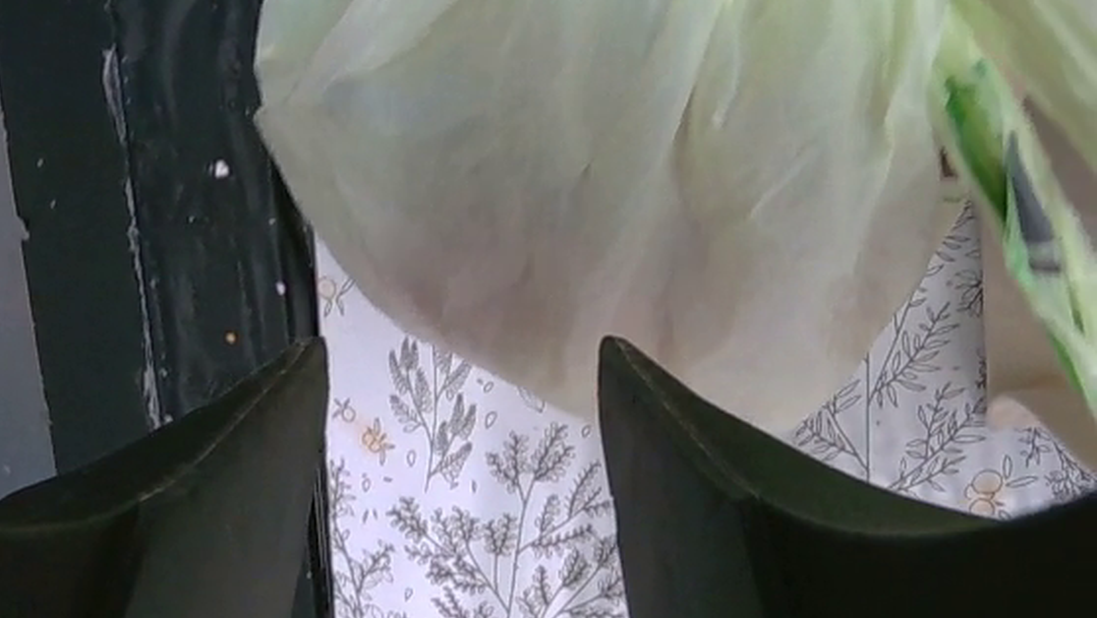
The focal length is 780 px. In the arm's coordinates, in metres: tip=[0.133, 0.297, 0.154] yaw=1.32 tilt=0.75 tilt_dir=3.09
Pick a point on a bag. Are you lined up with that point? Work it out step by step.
Bag: at (610, 52)
Spot straight below the gripper: (536, 256)
Offset right in the image ≈ 0.026 m
Offset up in the image ≈ 0.063 m
Image right, in the arm's axes = (cos(yaw), sin(yaw)) = (cos(1.32), sin(1.32)) = (0.248, 0.969)
Image up, in the arm's axes = (-sin(yaw), cos(yaw)) = (-0.969, 0.248)
Move = offset right × image right + offset up × image up = 0.026 × (0.248, 0.969) + 0.063 × (-0.969, 0.248) = (-0.055, 0.041) m
New position = tip + move = (0.133, 0.297) + (-0.055, 0.041) = (0.078, 0.338) m
Distance to move = √((-0.055)² + 0.041²) = 0.069 m
Lined up (within 0.02 m)? 0.069 ≥ 0.02, so no
